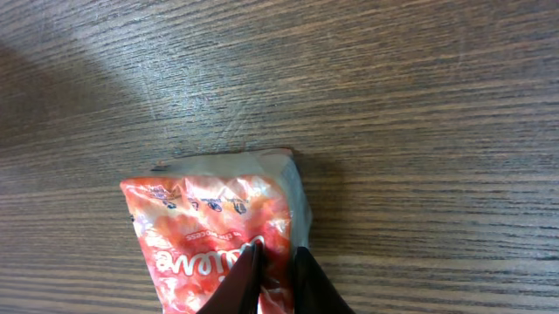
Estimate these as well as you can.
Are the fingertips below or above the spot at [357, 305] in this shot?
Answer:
above
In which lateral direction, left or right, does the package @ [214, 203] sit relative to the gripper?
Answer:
left
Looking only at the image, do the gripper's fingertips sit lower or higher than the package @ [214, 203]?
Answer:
lower
